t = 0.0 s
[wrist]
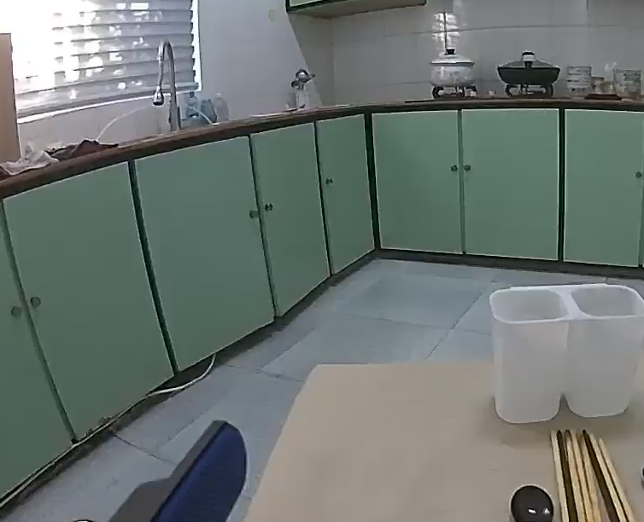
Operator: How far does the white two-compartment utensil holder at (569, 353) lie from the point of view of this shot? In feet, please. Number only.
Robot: 1.5
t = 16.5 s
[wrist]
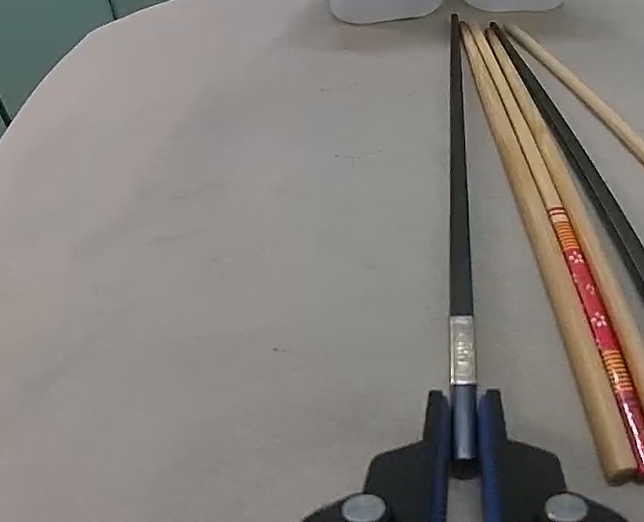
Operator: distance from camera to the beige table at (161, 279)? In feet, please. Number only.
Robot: 0.6
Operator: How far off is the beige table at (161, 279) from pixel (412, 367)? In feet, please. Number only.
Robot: 0.3
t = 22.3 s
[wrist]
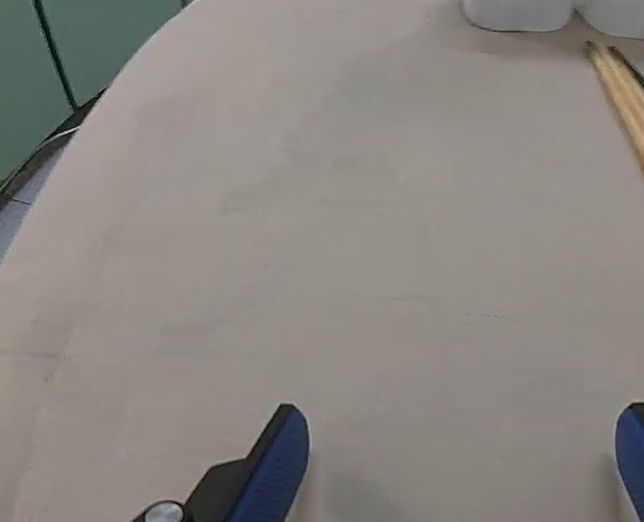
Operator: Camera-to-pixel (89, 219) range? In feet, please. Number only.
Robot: 0.7
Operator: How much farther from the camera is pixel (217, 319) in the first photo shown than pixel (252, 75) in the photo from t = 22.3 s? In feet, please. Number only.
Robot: 4.9
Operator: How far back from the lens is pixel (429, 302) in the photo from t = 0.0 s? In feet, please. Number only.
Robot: 6.8
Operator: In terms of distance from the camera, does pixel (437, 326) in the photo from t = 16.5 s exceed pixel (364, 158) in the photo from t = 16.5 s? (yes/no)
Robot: no
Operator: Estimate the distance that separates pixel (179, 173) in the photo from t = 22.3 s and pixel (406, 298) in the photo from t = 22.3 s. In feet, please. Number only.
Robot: 0.4
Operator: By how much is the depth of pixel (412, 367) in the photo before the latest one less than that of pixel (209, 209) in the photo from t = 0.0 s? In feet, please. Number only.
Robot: 5.1
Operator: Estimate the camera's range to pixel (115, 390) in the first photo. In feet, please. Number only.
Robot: 4.7
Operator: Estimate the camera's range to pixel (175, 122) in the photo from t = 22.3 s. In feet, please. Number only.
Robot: 0.8
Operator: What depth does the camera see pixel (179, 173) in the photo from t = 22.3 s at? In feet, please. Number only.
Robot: 0.7
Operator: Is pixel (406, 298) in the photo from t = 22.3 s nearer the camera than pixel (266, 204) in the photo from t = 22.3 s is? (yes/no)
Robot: yes
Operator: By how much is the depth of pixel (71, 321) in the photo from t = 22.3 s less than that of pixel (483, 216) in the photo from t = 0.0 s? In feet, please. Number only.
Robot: 7.0
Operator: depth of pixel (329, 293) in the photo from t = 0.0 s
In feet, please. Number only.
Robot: 7.6
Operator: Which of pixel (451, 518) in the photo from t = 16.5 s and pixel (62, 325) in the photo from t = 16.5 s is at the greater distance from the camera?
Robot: pixel (62, 325) in the photo from t = 16.5 s
